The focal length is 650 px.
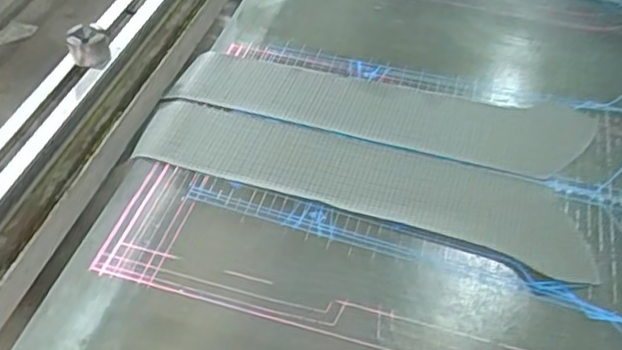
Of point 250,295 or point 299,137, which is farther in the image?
point 299,137

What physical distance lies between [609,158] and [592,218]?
3.41 inches

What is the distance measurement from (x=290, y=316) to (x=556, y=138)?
0.345 metres

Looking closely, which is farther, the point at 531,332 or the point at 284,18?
the point at 284,18

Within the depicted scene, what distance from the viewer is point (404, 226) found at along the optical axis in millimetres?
578

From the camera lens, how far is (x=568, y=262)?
55.7 cm

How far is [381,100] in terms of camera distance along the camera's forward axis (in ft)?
2.292

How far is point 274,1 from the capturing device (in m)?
0.829

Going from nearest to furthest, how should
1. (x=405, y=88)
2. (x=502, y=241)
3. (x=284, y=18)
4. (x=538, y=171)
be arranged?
1. (x=502, y=241)
2. (x=538, y=171)
3. (x=405, y=88)
4. (x=284, y=18)

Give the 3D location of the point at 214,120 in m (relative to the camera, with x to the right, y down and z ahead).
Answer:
(-0.099, -0.055, 0.666)

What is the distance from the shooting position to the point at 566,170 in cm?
63.8

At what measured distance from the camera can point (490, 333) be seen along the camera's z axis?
0.512m

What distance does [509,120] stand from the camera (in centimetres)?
69.6

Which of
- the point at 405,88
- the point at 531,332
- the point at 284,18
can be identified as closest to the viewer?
the point at 531,332

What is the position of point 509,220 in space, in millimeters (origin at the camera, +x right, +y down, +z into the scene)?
(179, 41, 588)

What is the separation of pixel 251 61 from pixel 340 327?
1.118 feet

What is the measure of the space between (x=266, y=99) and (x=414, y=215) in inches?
8.14

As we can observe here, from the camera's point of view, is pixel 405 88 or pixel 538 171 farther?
pixel 405 88

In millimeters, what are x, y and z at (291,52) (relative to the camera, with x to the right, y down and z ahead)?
(-22, -140, 742)

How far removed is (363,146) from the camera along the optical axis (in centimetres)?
64.4

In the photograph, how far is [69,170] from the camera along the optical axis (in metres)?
0.610

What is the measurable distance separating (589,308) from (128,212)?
0.401m

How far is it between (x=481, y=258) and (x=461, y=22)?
1.241 feet
